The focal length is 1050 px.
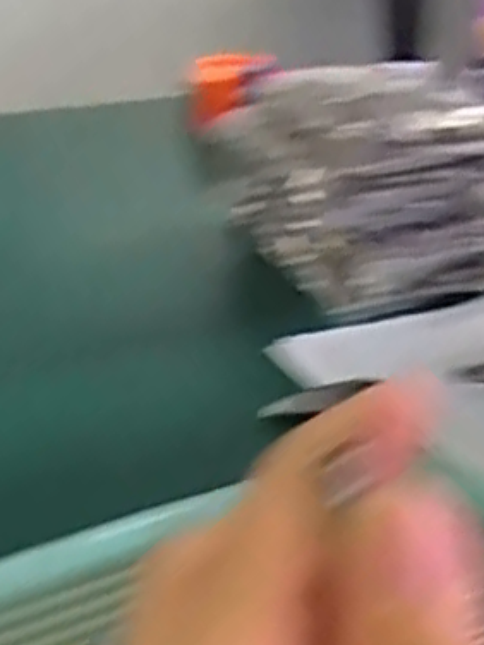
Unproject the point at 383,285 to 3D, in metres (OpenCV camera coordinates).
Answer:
(0.105, -0.026, 0.786)

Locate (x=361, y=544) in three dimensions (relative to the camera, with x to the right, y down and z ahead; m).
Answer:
(0.016, 0.031, 0.141)

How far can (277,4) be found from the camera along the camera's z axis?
1735mm

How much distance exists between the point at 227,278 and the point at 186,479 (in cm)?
25.6

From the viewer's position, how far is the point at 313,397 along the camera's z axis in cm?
65.7

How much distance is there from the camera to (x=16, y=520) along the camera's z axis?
0.742 metres

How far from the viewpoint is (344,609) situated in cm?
13.8

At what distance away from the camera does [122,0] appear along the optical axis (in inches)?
75.31

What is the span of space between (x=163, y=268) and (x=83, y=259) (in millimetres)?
91

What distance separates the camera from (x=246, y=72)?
1049 millimetres

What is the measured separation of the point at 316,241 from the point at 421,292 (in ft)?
0.290

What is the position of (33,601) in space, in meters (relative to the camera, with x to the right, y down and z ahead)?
(-0.089, 0.119, 0.435)

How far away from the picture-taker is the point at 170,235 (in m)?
0.989

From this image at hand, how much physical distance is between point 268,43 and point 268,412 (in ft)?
4.120

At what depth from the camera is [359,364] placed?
2.368 feet

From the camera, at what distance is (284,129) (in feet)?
2.524

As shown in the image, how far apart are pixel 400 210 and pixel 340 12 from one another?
0.975 meters
